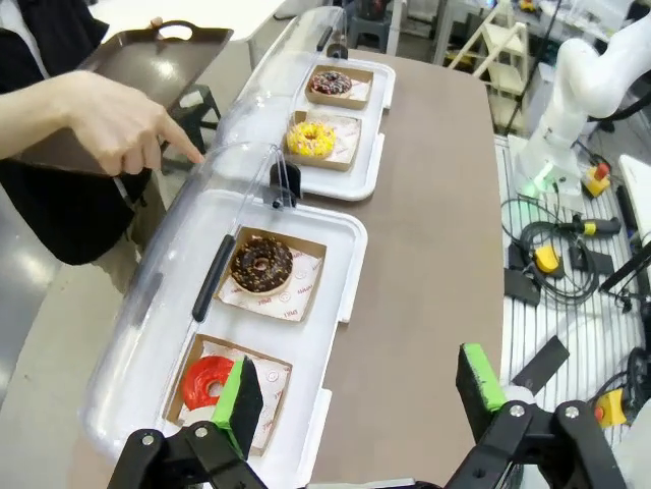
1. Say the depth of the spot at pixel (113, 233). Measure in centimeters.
75.3 centimeters
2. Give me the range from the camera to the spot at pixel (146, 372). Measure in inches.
12.8 inches
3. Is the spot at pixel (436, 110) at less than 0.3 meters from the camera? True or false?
false
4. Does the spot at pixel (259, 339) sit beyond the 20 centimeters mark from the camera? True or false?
true
